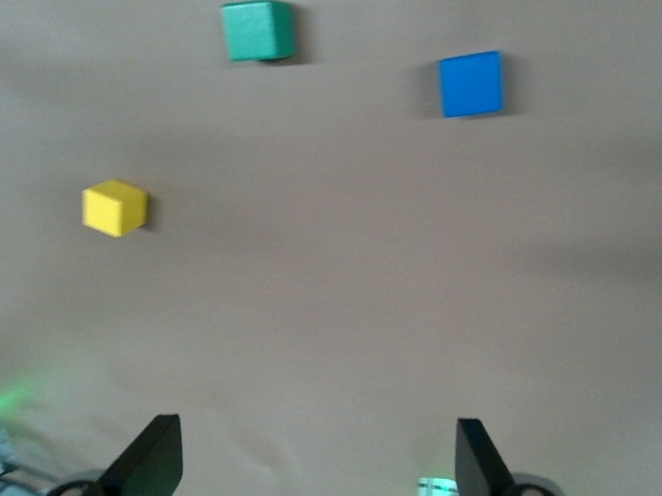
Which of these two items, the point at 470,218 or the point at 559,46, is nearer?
the point at 559,46

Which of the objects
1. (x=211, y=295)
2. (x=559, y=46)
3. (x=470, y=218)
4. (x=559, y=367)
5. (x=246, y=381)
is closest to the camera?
(x=559, y=46)

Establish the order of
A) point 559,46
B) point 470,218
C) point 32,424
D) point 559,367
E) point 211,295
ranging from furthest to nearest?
point 32,424, point 211,295, point 559,367, point 470,218, point 559,46

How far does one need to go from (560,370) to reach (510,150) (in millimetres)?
270

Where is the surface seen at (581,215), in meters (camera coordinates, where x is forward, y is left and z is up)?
(0.460, -0.253, 0.032)

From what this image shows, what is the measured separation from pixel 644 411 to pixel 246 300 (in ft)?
1.667

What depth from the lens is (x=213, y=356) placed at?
0.696 m

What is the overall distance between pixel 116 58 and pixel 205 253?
250mm

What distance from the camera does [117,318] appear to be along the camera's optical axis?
2.385ft

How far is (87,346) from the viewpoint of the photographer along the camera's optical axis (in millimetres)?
776

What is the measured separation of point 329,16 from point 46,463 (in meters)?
1.019

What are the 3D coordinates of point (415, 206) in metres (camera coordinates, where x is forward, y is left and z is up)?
(0.510, -0.093, 0.045)

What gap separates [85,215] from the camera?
65.9 cm

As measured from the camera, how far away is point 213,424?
2.493 feet

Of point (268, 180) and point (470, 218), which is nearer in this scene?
point (470, 218)

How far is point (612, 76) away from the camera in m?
0.406

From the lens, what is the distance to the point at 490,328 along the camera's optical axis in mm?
539

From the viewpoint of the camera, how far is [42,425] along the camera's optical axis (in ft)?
2.996

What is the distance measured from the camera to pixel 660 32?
1.257 feet

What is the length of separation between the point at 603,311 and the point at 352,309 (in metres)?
0.286

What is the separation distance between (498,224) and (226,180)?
317 mm

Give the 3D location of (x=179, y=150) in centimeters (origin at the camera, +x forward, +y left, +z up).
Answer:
(57.4, 18.1, 11.7)

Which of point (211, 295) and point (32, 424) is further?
point (32, 424)
